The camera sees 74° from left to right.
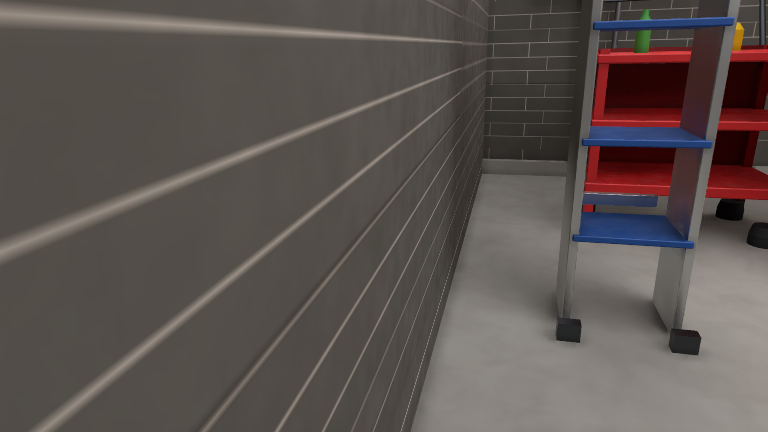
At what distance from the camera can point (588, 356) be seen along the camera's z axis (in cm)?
151.5

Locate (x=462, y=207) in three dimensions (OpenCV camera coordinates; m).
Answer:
(0.354, -0.038, 2.296)

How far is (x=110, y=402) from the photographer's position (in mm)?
273

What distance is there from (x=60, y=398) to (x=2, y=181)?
106mm

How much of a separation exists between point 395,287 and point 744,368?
3.750ft

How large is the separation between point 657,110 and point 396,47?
216.1 centimetres

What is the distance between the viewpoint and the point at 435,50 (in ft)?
4.242

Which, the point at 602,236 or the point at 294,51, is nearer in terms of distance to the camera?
the point at 294,51

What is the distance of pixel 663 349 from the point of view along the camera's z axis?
1540 millimetres

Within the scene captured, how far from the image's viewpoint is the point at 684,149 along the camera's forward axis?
1573 millimetres

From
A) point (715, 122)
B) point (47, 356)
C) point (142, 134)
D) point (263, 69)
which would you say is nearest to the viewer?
point (47, 356)

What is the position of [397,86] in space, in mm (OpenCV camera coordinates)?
(24, -229, 898)

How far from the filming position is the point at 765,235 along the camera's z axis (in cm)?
224.9

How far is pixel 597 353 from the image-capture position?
1528 millimetres

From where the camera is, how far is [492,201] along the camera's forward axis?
10.013 ft

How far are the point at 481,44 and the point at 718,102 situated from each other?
1726 mm

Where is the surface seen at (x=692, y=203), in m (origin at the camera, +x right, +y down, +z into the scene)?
(0.897, -0.036, 1.479)

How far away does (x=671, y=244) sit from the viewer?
4.967 ft

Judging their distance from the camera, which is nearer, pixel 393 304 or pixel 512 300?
pixel 393 304

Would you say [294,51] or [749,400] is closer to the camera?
[294,51]

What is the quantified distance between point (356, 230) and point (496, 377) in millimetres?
918

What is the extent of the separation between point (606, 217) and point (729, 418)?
2.275 ft

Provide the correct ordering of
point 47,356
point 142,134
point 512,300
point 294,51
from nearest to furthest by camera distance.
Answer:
point 47,356
point 142,134
point 294,51
point 512,300
